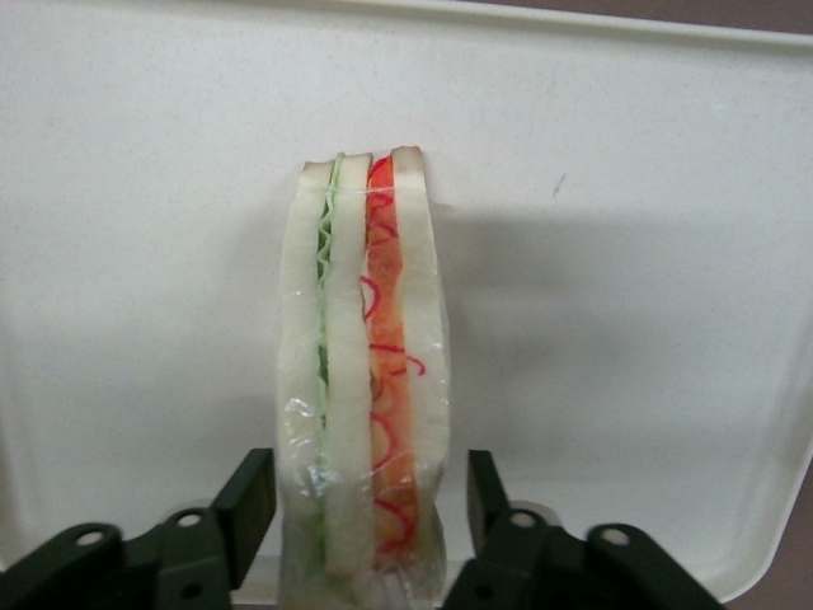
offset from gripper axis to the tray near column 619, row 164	3.8 inches right, then 4.1 inches up
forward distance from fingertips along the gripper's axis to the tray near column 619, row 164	2.0 inches
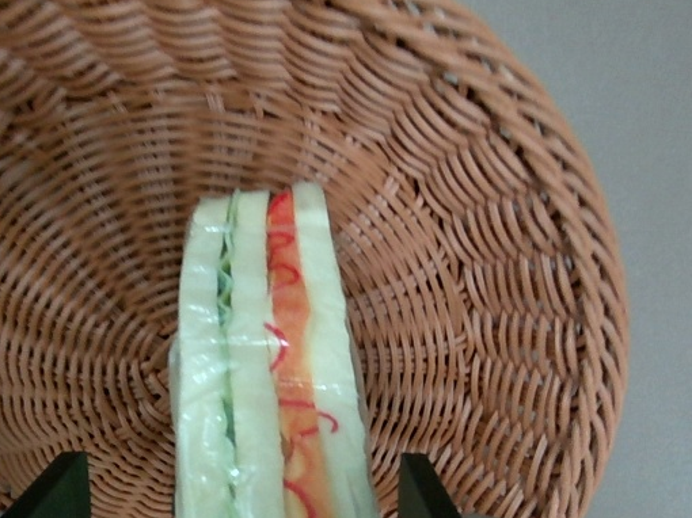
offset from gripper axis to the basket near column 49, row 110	2.8 inches left, then 4.4 inches up
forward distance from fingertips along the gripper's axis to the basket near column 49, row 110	1.6 inches
